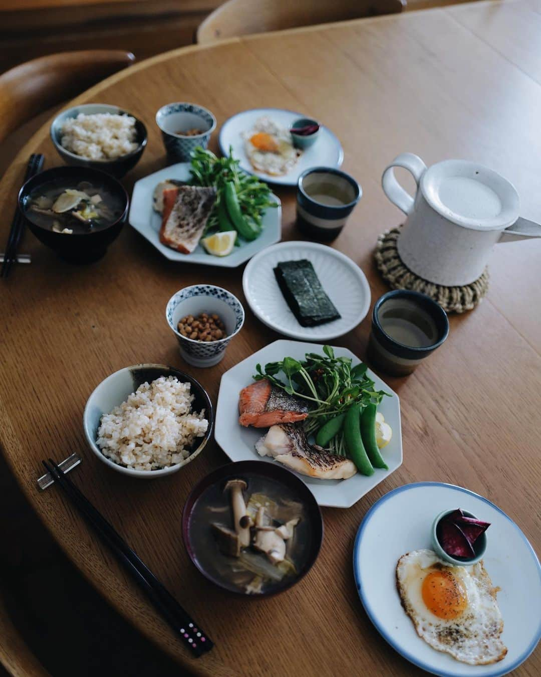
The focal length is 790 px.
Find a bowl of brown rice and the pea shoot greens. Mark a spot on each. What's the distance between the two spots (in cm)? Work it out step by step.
Bowl of brown rice: at (147, 420), depth ≈ 71.2 cm
Pea shoot greens: at (324, 390), depth ≈ 80.1 cm
Difference in the image plane ≈ 16.6 cm
Depth difference = 80.1 − 71.2 = 8.9 cm
Straight-line distance = √(difference in the image plane² + depth difference²) = √(16.6² + 8.9²) = 18.8 cm
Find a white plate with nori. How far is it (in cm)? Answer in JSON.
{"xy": [330, 278], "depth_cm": 93.4}
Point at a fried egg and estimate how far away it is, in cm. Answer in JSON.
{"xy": [452, 607], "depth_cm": 68.7}
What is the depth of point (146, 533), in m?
0.72
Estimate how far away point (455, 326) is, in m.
0.93
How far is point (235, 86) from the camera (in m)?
1.19
